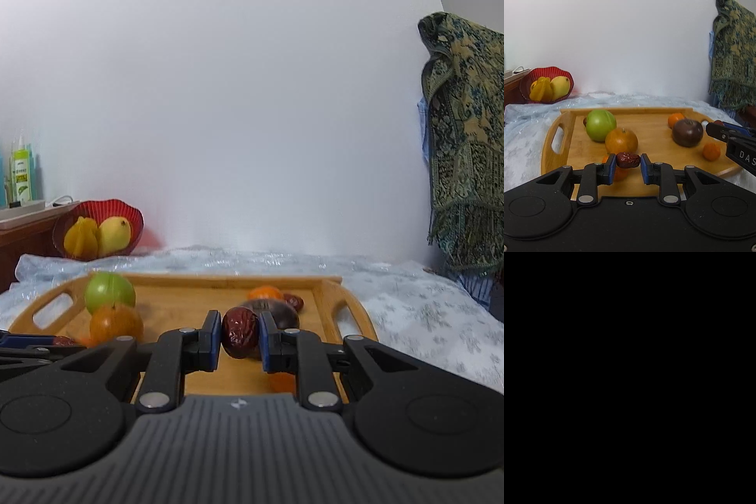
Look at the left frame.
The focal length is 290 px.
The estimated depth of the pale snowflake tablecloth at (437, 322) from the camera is 12 in.
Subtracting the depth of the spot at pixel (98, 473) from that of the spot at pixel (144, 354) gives 2 in.
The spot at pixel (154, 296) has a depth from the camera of 15 in.
